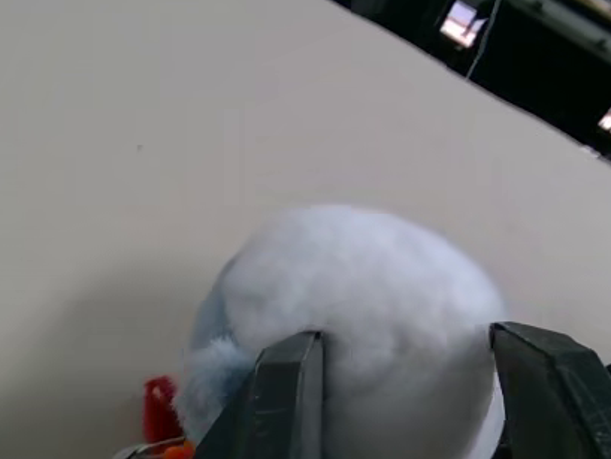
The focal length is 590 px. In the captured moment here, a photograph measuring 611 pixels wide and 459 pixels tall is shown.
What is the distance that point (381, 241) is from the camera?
0.355 feet

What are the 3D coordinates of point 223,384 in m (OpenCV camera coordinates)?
(-0.015, 0.028, 0.103)

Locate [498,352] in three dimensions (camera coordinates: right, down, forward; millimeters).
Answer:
(33, 21, 97)

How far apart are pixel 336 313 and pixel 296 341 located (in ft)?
0.037

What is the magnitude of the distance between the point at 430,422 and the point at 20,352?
124 millimetres

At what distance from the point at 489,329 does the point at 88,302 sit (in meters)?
0.133

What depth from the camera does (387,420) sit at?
0.097 metres

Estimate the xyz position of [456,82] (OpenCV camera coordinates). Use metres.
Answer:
(0.134, -0.129, 0.518)

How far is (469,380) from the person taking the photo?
98mm

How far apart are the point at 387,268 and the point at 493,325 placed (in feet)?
0.070

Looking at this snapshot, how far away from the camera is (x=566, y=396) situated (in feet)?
0.230

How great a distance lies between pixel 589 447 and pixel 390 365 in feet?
0.129

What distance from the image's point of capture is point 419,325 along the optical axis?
98 millimetres

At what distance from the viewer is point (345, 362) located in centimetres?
9.8

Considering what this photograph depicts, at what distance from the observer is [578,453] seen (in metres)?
0.064

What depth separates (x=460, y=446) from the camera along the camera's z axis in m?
0.098

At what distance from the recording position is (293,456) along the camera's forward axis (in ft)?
0.212
